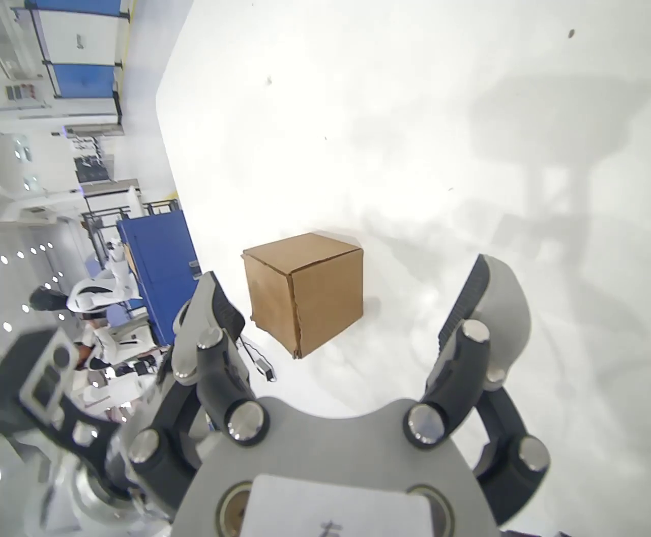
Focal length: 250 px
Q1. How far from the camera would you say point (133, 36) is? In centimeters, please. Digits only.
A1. 298.6

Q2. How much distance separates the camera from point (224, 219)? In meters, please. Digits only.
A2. 0.456

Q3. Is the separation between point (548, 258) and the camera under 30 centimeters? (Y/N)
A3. Y

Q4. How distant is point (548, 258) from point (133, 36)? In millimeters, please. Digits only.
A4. 5104

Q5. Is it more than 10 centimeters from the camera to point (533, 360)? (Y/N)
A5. Y

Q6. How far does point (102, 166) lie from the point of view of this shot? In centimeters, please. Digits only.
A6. 440.5

